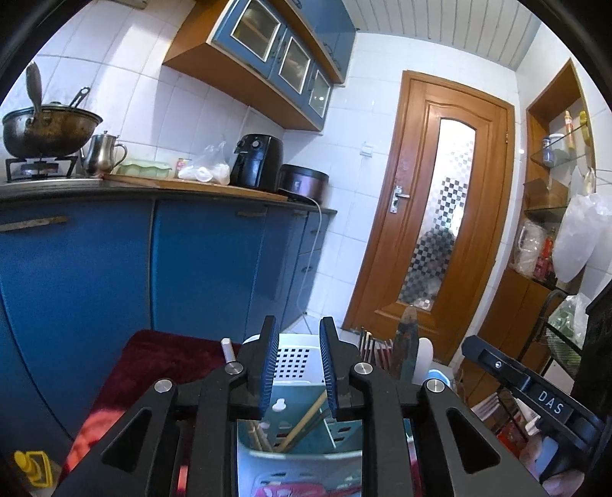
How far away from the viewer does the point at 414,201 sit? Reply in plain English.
Its depth is about 1.32 m.
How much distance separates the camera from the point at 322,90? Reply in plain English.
The depth is 1.25 m.
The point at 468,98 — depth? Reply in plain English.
I'd say 1.00 m.
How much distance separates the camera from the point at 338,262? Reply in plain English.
Estimated at 1.59 m.
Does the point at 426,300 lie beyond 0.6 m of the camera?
yes
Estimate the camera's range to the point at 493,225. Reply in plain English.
Estimated at 1.11 m.
